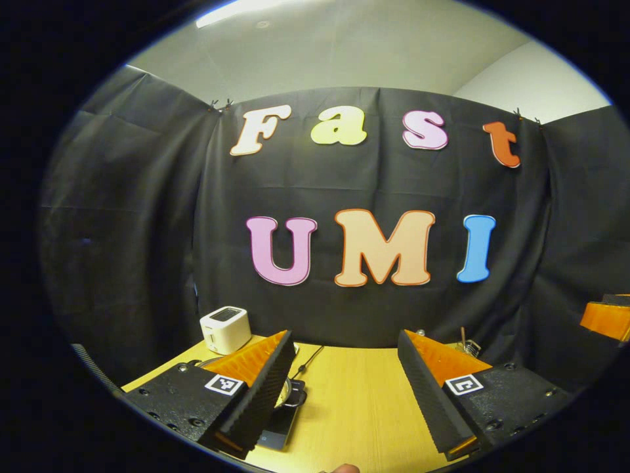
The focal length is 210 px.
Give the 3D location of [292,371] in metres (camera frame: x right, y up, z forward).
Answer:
(-0.100, -0.527, 0.587)

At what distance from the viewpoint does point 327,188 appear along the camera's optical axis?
0.735 meters

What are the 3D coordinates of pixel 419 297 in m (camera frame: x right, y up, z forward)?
(0.368, -0.250, 0.657)

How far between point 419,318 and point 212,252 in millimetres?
926

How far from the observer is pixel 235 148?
851 mm

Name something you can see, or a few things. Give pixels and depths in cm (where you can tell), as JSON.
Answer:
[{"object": "pot", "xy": [285, 392]}, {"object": "white toaster", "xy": [225, 329], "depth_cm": 64.3}, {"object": "wooden table", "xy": [356, 407]}, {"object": "black cable", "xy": [303, 366]}, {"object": "black induction cooktop", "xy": [276, 429]}]

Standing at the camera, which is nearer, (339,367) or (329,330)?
(339,367)

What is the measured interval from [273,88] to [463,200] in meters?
1.110

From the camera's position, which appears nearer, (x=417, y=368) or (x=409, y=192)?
(x=417, y=368)

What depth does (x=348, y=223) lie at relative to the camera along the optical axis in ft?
2.300

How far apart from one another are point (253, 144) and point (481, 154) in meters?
0.942

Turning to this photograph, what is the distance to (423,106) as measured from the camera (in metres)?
0.628

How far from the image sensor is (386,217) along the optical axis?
0.671 m

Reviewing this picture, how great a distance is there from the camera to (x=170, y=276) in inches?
31.21

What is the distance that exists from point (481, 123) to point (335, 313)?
42.15 inches

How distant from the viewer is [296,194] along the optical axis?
769 millimetres

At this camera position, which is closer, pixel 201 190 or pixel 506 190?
pixel 506 190

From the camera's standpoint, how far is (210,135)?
893mm
